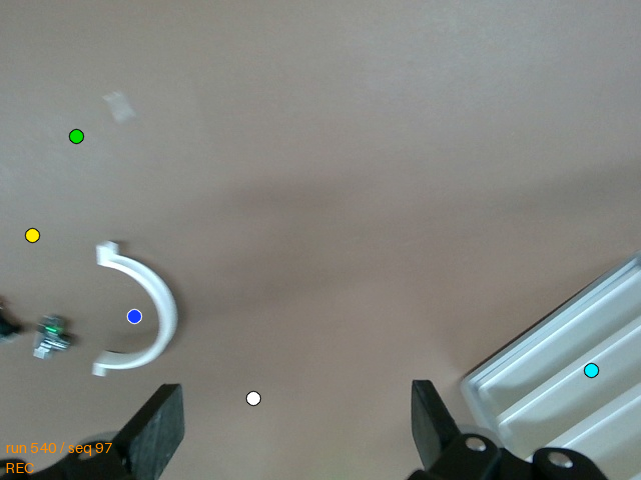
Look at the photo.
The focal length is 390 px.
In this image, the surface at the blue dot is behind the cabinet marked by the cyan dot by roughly 10.2 cm.
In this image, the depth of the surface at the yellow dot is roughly 49.5 cm.
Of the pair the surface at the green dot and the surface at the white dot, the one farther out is the surface at the white dot.
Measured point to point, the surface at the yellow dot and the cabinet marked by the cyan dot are 69.1 cm apart.
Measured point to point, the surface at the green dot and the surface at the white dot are 41.6 cm apart.
